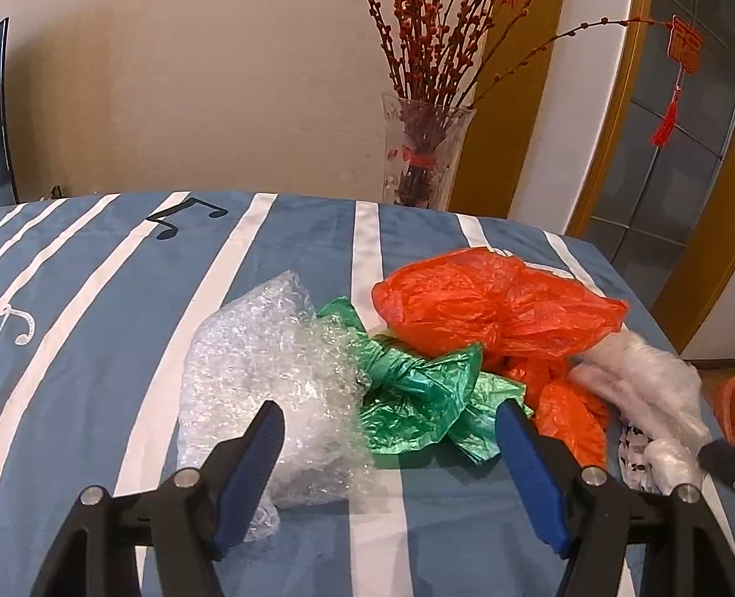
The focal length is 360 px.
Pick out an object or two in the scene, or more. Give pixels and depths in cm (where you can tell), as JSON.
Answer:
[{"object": "orange plastic bag", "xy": [487, 304], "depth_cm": 21.3}, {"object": "clear bag", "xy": [650, 391]}, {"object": "glass vase", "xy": [423, 152]}, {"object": "green plastic bag", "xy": [423, 397], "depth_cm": 19.1}]

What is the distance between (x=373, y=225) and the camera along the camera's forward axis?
0.405 m

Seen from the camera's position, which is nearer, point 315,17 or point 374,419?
point 374,419

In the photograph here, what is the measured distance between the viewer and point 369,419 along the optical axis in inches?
7.58

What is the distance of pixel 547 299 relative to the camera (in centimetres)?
20.9

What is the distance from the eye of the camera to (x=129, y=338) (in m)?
0.226

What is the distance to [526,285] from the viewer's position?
221 millimetres

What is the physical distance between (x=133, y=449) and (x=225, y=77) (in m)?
0.795

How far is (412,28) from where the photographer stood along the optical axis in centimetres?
35.6

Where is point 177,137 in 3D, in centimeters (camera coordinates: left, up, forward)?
(47.4, 40.3, 73.4)

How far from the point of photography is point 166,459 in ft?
0.528

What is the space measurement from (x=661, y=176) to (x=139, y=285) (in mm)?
1663

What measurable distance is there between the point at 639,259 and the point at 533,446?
170.8 cm

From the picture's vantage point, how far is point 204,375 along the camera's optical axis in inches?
6.49

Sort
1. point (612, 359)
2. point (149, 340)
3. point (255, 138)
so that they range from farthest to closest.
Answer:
point (255, 138), point (149, 340), point (612, 359)

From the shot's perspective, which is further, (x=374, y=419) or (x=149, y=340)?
(x=149, y=340)

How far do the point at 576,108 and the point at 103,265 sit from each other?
0.970 m

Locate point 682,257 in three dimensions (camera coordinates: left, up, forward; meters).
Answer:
(-1.513, 0.225, 1.221)
